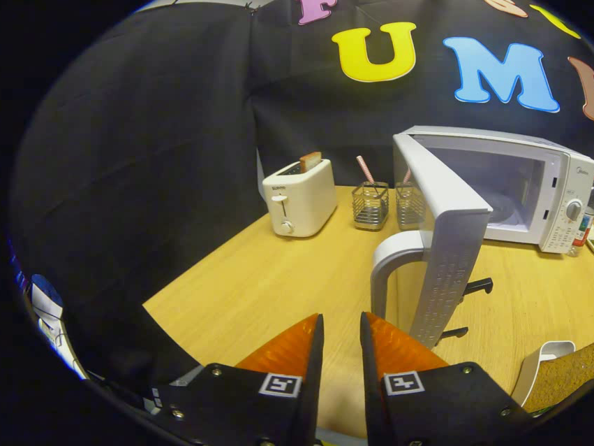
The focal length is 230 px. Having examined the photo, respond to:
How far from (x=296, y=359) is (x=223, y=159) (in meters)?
0.882

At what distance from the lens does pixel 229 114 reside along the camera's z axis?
31.27 inches

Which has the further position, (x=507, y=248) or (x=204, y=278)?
(x=204, y=278)

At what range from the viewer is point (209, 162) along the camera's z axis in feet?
2.609

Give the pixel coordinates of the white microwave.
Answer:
(546, 196)

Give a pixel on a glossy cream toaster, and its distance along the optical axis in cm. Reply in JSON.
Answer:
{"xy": [301, 200], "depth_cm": 50.0}

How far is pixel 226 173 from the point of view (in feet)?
2.856

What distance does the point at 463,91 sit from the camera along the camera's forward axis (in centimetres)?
43.7

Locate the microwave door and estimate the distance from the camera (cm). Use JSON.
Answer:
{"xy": [448, 246], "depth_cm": 8.5}

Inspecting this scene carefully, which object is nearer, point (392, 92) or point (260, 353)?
point (260, 353)

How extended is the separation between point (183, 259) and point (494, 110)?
1.194 meters

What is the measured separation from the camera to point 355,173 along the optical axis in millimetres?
811

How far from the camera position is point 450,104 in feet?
1.600

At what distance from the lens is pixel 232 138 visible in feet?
2.766

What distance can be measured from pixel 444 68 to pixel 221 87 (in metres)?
0.793

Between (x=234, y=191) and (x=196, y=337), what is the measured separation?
707 millimetres

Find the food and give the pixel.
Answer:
(577,374)

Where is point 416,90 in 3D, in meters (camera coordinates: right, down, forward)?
(0.344, -0.485, 0.528)

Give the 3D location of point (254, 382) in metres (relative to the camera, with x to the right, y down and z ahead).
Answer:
(-0.020, 0.067, 0.065)

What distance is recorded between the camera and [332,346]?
0.266 m

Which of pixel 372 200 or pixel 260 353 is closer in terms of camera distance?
pixel 260 353

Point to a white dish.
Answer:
(535,368)
